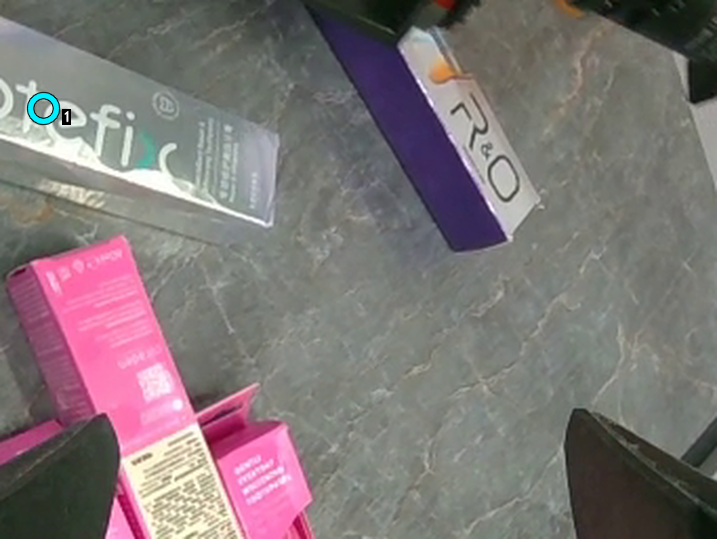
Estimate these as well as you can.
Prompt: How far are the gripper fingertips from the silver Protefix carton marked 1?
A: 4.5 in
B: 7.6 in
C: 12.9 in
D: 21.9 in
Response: B

